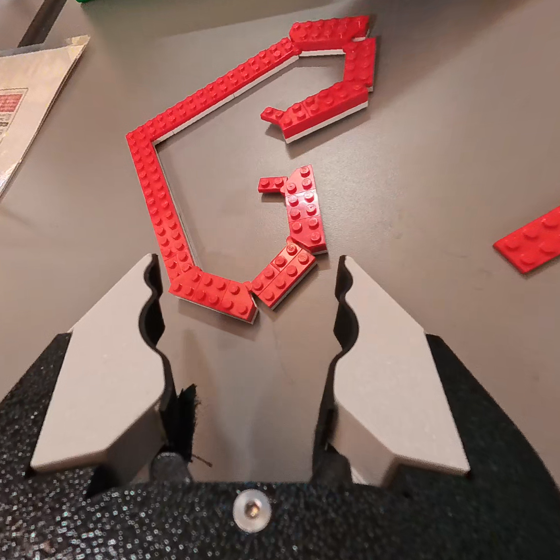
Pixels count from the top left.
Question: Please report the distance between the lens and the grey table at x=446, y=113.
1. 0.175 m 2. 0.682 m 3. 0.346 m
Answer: 1.

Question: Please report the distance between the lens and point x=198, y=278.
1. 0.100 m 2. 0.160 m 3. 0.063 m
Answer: 2.

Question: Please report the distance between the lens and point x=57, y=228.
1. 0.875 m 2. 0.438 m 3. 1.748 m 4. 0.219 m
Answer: 4.

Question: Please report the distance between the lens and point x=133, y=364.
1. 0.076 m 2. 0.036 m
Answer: 1.

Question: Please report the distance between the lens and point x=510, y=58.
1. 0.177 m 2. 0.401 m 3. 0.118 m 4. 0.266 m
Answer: 1.

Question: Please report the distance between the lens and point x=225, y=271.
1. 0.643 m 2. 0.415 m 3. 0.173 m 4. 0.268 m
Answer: 3.

